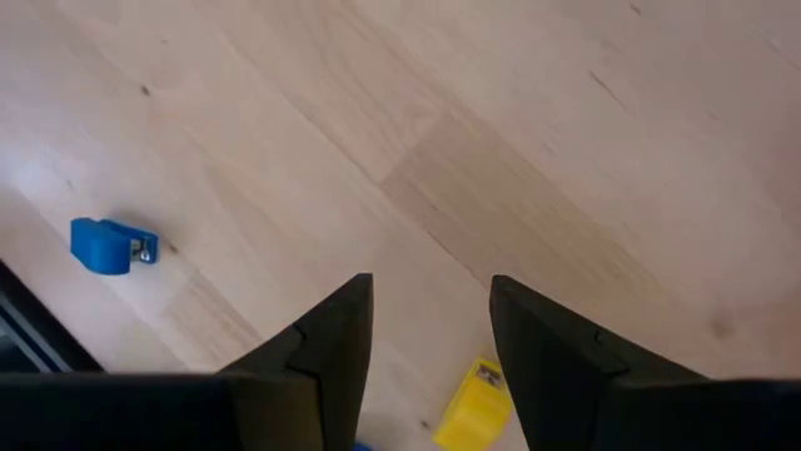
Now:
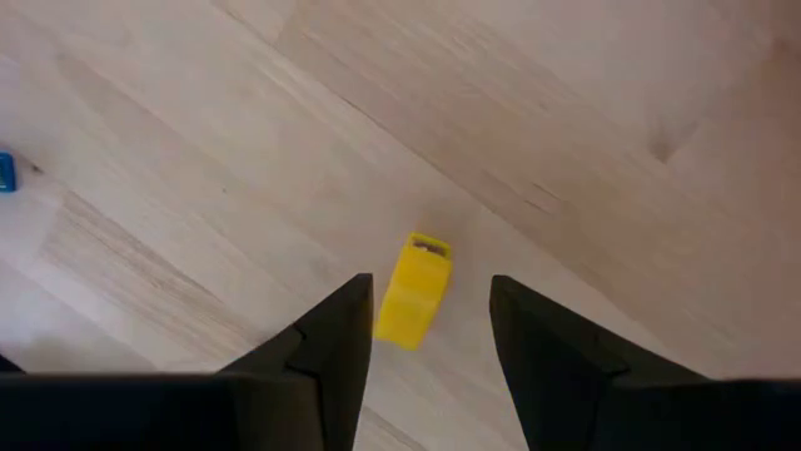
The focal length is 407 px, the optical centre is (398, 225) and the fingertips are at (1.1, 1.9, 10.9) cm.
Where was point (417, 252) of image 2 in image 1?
[480, 382]
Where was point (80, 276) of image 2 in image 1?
[192, 337]
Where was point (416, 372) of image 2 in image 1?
out of view
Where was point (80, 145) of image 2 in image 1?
[211, 237]
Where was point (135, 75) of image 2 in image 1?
[265, 192]
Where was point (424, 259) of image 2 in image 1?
[487, 393]
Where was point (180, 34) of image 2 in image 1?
[307, 167]
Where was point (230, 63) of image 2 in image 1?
[342, 194]
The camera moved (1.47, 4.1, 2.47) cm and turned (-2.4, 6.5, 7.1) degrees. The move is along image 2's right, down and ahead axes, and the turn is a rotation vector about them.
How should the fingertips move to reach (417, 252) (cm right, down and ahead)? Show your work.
Same point in image 1: (480, 382)
Lens distortion: small
With the camera's turn undone = (480, 382) rotated by (2.4, -6.5, -7.1) degrees = (449, 352)
Disparity in y = 352 − 252 = 100 px
Pixels from centre = 352 − 225 = 127 px
Depth = (focal length × move down − pixels from centre × move ahead) / disparity = (407 × 4.1 − 127 × 2.47) / 100 = (1668.7 − 313.69) / 100 = 1355.01 / 100 = 13.6 cm
Right of the camera = (x − centre x) × depth / focal length = (417 − 398) × 13.6 / 407 = 0.6 cm
Down from the camera = (y − centre y) × depth / focal length = (252 − 225) × 13.6 / 407 = 0.9 cm
Offset = (right, down, depth) − fingertips = (0.6, 0.9, 13.6) − (1.1, 1.9, 10.9) = (-0.5, -1.0, 2.7) cm
Between the fingers? no
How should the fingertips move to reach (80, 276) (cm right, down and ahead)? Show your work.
Same point in image 1: (192, 337)
Lens distortion: small
With the camera's turn undone = (192, 337) rotated by (2.4, -6.5, -7.1) degrees = (149, 354)
Disparity in y = 354 − 276 = 78 px
Pixels from centre = 354 − 225 = 129 px
Depth = (focal length × move down − pixels from centre × move ahead) / disparity = (407 × 4.1 − 129 × 2.47) / 78 = (1668.7 − 318.63) / 78 = 1350.07 / 78 = 17.3 cm
Right of the camera ≈ -13.7 cm
Down from the camera ≈ 2.2 cm
Offset = (right, down, depth) − fingertips = (-13.7, 2.2, 17.3) − (1.1, 1.9, 10.9) = (-14.8, 0.3, 6.4) cm
Between the fingers? no
